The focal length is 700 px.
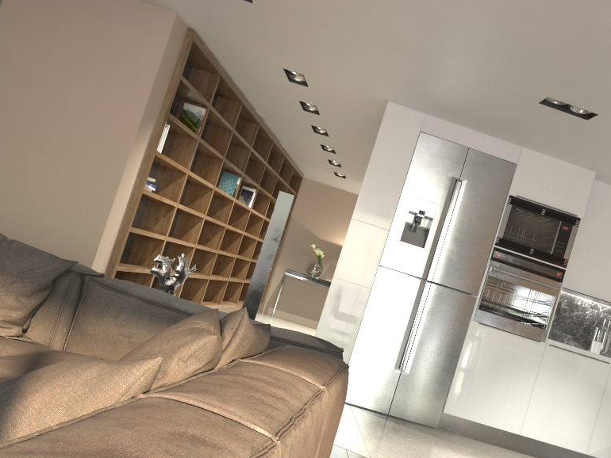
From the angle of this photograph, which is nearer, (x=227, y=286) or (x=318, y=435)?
(x=318, y=435)

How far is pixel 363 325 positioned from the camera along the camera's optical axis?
226 inches

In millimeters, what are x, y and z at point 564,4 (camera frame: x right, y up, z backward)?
(1213, 1055, -3190)

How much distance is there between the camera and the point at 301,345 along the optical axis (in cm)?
267

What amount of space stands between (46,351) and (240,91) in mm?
4969

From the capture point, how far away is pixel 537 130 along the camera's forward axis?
5223mm

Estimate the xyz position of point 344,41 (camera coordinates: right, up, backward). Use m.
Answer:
(0.27, 1.27, -4.74)

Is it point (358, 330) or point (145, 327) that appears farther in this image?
point (358, 330)

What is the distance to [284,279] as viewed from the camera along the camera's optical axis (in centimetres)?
1194

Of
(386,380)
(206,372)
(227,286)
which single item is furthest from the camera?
(227,286)

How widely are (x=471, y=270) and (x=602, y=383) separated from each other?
1.50 meters

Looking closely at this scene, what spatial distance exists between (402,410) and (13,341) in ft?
12.3

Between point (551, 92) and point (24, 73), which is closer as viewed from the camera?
point (551, 92)

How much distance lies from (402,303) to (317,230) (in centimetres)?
676

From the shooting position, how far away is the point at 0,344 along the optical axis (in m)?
2.51

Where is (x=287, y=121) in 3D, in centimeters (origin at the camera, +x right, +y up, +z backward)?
(-19, 123, -806)

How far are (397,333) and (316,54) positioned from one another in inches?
91.4

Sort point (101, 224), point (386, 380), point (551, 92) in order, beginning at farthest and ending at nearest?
point (386, 380) > point (101, 224) > point (551, 92)

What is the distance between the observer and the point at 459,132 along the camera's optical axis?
5.82 metres

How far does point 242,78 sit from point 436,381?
3332 mm

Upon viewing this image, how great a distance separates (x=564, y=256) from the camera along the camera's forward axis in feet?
19.0

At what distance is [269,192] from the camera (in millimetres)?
10193

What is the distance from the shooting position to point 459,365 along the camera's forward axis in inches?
225
